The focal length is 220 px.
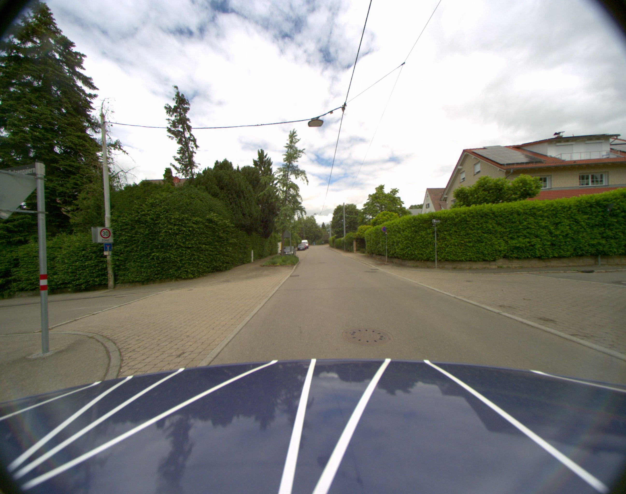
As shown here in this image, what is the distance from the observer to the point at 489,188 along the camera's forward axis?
491 inches

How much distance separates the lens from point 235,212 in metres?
16.1

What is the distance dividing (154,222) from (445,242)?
1604 centimetres

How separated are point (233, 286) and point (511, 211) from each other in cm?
1437

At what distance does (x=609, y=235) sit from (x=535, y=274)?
4.76 meters

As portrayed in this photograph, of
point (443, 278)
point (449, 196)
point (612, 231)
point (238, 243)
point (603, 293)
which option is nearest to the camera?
point (603, 293)

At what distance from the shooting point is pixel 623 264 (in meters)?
10.8

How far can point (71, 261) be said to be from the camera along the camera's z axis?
11.7 metres

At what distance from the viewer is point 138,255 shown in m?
11.9

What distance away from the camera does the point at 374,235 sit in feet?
68.1

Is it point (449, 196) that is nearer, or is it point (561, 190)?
point (561, 190)

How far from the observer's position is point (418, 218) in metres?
13.3

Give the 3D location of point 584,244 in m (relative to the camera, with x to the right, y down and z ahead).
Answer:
(13.16, -0.26, 10.71)

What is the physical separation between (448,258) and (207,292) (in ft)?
41.2

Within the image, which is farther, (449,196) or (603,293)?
(449,196)

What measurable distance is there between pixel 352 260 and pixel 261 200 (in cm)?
1087

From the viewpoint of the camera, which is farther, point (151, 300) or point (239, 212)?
point (239, 212)

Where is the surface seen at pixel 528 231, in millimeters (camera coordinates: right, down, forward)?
(10746, -897, 11015)

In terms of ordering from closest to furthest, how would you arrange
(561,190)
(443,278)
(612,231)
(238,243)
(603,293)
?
1. (603,293)
2. (443,278)
3. (612,231)
4. (238,243)
5. (561,190)

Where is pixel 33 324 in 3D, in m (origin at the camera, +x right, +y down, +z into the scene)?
(-8.73, 2.32, 6.83)

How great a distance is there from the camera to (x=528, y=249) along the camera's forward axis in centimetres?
1107

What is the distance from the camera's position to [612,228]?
10488 millimetres

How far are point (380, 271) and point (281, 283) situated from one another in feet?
20.3
